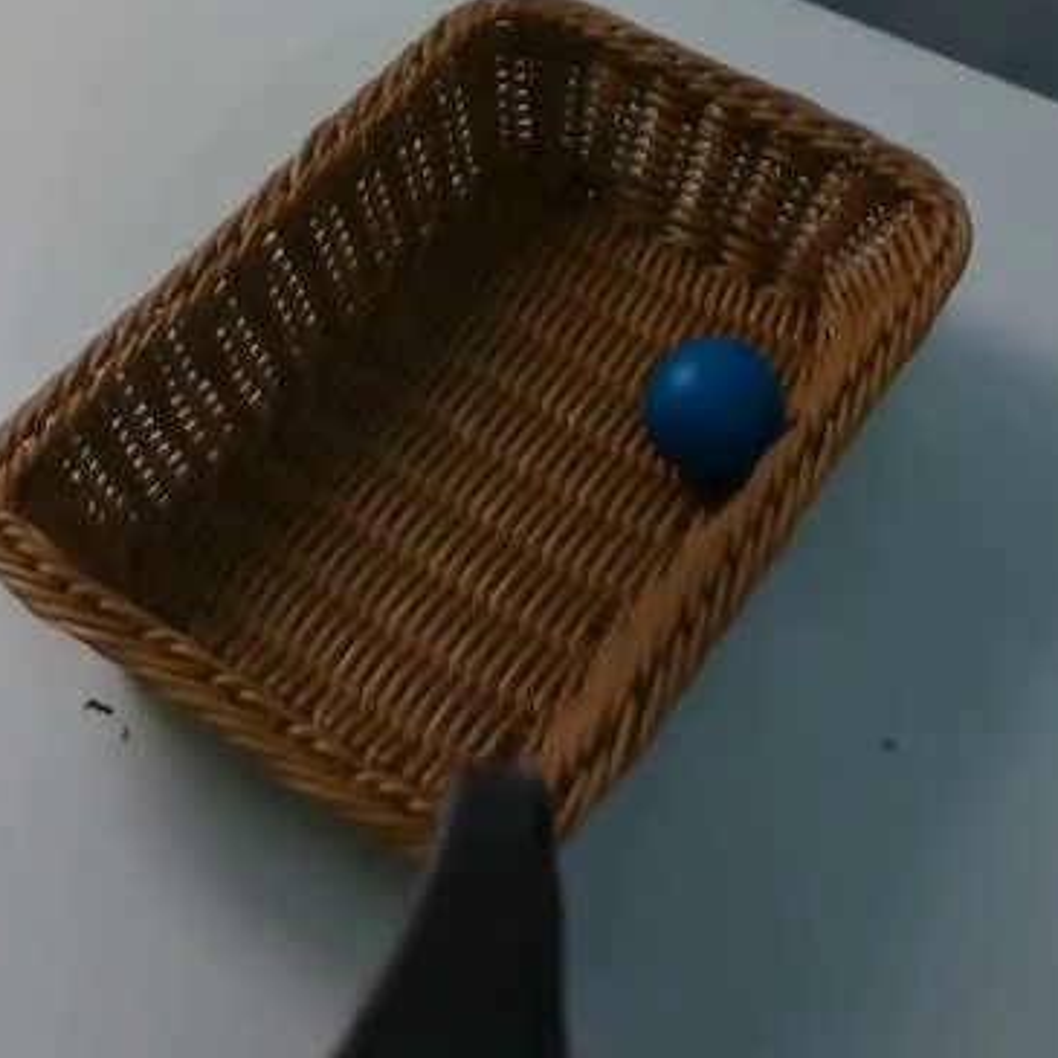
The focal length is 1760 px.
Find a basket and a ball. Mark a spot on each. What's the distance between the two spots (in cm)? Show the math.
Basket: pixel (201, 392), depth ~ 53.7 cm
Ball: pixel (714, 407), depth ~ 53.2 cm
Gap across the image ~ 15.5 cm
Depth gap = 53.7 - 53.2 = 0.5 cm
Total distance = sqrt(gap across the image**2 + depth gap**2) = sqrt(15.5**2 + 0.5**2) = 15.5 cm
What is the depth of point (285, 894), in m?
0.478
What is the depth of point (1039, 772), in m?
0.514
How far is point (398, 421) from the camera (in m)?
0.567
